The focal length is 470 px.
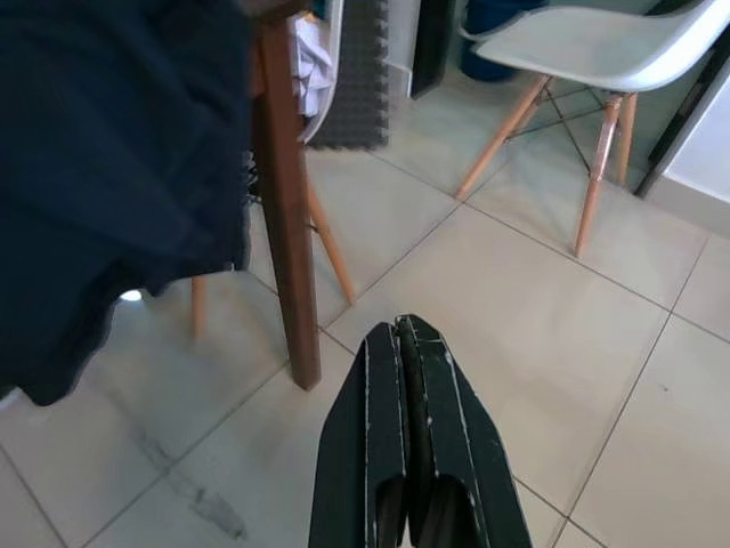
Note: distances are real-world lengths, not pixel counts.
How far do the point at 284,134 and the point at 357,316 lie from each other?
581 mm

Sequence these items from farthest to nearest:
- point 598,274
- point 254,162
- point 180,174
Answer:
point 598,274, point 254,162, point 180,174

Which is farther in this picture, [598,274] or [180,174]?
[598,274]

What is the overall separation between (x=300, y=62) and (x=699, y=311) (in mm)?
1032

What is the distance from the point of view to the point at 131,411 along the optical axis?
84.7 cm

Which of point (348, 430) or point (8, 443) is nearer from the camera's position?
point (348, 430)

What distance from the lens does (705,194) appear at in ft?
3.942

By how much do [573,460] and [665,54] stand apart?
742 millimetres

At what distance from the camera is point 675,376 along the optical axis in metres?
0.956

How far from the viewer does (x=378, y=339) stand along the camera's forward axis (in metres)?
0.093

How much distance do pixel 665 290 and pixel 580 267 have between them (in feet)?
0.656

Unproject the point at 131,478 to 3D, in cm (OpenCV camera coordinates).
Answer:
(-40.4, 35.2, 78.3)

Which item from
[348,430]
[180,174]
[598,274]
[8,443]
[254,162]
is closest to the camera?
[348,430]

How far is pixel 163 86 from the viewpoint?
0.309m

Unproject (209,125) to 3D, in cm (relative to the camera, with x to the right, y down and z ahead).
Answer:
(-11.8, -10.8, 34.1)

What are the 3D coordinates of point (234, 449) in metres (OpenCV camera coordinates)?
(-0.241, 0.317, 0.826)

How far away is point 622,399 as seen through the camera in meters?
0.924

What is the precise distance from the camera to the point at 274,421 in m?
0.861

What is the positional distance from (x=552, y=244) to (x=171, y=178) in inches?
41.40

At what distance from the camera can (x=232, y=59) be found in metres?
0.351

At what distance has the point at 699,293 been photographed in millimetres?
1096

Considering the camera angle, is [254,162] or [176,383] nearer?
[254,162]

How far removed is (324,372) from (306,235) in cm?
39.4
